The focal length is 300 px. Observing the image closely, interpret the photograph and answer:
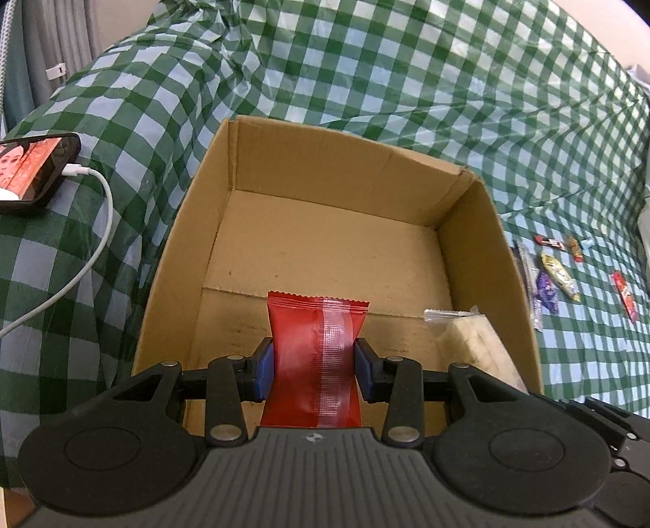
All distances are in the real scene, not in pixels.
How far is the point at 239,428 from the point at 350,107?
1.707 ft

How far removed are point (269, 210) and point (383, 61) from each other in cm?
35.2

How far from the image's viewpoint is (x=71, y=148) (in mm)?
155

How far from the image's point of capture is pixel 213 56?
345 millimetres

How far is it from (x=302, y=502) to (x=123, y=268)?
0.26 meters

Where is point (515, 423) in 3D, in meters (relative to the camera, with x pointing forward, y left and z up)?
(0.054, -0.048, -0.037)

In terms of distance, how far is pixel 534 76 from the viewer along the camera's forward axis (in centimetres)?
38.7

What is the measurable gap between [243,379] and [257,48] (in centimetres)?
51.7

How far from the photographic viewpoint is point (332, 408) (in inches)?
5.22

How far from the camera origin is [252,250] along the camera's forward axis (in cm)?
29.9

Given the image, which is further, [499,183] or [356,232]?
[499,183]

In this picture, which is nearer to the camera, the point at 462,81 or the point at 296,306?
the point at 296,306

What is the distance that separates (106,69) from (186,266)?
0.894ft

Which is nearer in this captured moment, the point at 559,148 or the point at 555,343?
the point at 555,343

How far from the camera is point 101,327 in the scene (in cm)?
20.1

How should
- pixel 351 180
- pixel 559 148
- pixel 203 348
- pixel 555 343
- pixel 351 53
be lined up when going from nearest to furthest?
pixel 203 348, pixel 351 180, pixel 555 343, pixel 351 53, pixel 559 148

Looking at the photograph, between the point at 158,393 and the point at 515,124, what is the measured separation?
0.64 m

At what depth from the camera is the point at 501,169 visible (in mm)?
481

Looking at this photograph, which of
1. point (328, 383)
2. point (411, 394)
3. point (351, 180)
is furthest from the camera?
point (351, 180)

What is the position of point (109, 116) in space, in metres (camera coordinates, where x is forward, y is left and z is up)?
(0.206, 0.193, 0.145)

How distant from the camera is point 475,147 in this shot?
18.10 inches

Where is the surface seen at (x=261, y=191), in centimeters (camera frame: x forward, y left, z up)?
(33.5, 6.2, 9.1)

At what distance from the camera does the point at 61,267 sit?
0.510 feet
